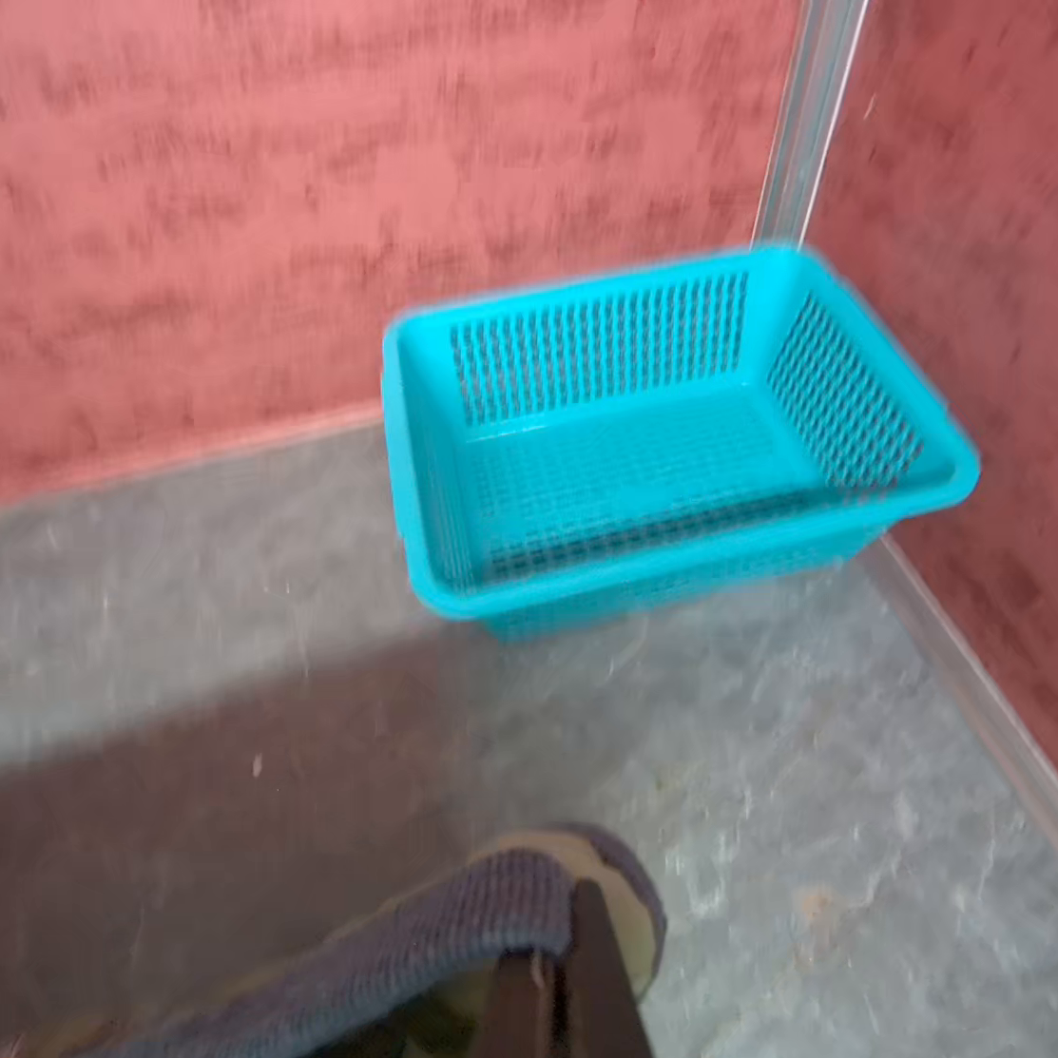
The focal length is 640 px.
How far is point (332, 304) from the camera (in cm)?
52.2
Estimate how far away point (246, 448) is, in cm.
56.7
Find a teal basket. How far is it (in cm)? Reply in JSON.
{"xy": [657, 433], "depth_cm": 55.4}
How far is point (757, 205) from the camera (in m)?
0.56
